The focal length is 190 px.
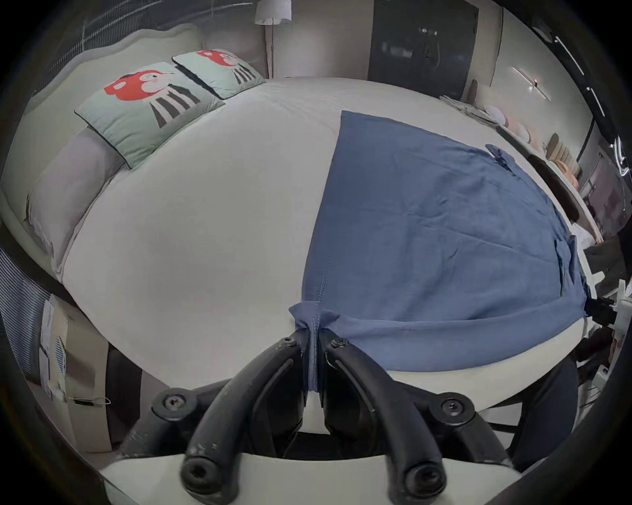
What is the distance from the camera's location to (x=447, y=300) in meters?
0.160

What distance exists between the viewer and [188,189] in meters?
0.217

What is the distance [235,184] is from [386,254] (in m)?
0.199

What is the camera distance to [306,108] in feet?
1.223

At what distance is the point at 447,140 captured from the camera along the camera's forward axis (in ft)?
1.025

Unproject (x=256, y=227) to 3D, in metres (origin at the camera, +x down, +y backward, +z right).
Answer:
(-0.025, -0.181, -0.060)

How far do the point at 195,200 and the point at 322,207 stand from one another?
0.539 feet

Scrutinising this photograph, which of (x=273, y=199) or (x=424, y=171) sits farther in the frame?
(x=424, y=171)

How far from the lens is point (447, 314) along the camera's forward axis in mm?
155

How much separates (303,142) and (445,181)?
0.754 ft

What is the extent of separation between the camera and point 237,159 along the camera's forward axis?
247 mm

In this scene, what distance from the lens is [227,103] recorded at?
0.496 meters

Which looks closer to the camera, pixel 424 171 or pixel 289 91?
pixel 424 171

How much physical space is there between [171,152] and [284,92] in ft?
1.582

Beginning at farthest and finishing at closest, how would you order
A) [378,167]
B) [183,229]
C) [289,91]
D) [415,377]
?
[289,91]
[378,167]
[183,229]
[415,377]

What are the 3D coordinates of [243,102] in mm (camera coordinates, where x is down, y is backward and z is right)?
(-519, -476, -252)

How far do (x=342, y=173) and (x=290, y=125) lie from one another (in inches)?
7.43

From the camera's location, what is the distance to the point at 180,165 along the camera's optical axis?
0.256 metres

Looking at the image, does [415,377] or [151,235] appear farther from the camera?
[151,235]

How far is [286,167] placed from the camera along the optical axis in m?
0.230

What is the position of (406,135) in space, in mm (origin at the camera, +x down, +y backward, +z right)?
(-236, -301, 181)

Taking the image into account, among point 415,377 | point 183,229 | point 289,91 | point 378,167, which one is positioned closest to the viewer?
point 415,377

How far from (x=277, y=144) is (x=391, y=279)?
0.262 meters
